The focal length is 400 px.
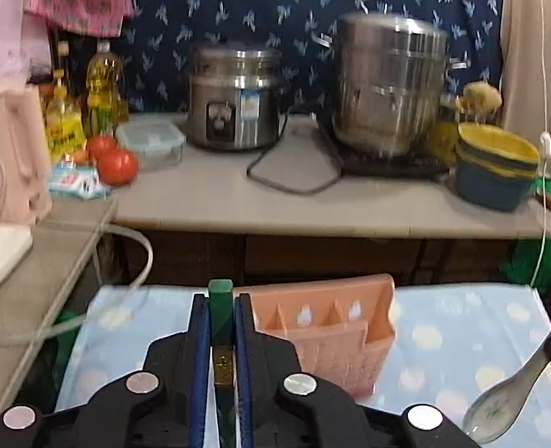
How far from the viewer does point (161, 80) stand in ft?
3.854

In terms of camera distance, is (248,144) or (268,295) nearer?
(268,295)

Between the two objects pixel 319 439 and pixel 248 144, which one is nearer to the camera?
pixel 319 439

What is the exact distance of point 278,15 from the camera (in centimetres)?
105.3

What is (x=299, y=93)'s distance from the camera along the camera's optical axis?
4.013ft

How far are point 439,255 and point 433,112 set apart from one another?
348 mm

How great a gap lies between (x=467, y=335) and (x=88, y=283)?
70.2 centimetres

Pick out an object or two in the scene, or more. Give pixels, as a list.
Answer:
- dark green chopstick (221, 420)

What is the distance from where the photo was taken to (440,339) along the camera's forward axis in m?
0.540

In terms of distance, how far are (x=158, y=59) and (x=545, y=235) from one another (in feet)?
3.868

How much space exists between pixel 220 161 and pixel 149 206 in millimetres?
257

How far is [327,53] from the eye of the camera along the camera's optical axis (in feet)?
3.733

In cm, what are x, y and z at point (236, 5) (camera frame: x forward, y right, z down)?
(103.2, -9.6, -62.6)

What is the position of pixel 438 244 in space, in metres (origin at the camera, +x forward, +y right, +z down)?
(0.938, 0.404, 0.053)

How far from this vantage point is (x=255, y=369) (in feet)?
0.280

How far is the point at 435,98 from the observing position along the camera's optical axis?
863 mm

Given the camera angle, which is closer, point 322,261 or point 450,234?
point 450,234

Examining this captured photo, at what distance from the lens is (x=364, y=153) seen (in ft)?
3.042
